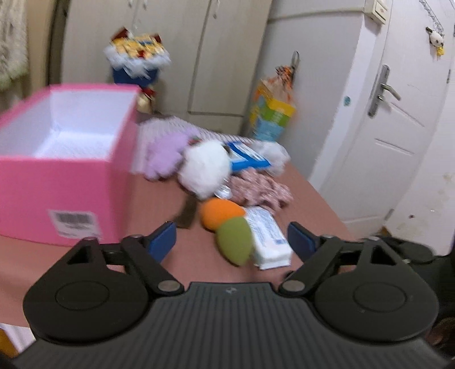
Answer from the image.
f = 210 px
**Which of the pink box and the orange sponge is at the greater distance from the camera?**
the pink box

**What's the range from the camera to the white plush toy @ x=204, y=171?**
approximately 280 mm

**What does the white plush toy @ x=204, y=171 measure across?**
approximately 78 mm

